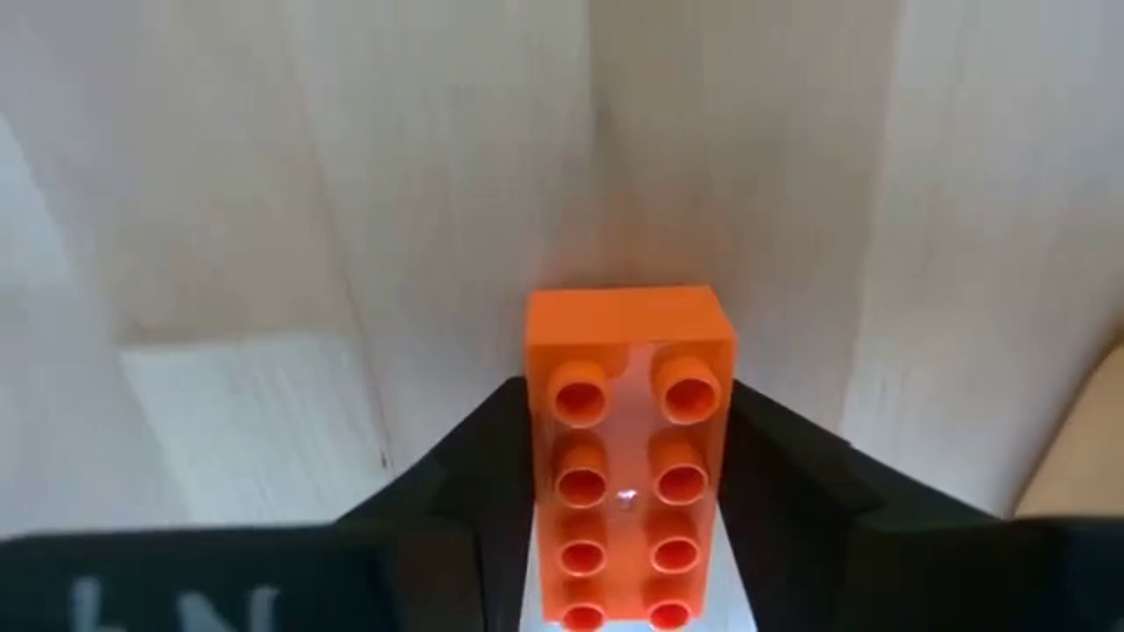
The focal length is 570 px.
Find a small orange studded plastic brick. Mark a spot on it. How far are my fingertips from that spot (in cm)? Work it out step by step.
Where the fingertips would meet: pixel (614, 406), depth ≈ 10.9 cm
Small orange studded plastic brick: pixel (629, 348), depth ≈ 8.4 cm
Ahead = object depth - fingertip depth = 8.4 - 10.9 = -2.5 cm
Right of the fingertips ≈ 0.0 cm
Down from the fingertips ≈ -1.3 cm
Total distance = √(ahead² + right² + down²) = √((-2.5)² + 0.0² + (-1.3)²) = 2.8 cm
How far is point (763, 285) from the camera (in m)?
0.103
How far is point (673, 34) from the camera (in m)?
0.086
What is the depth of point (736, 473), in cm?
8.5
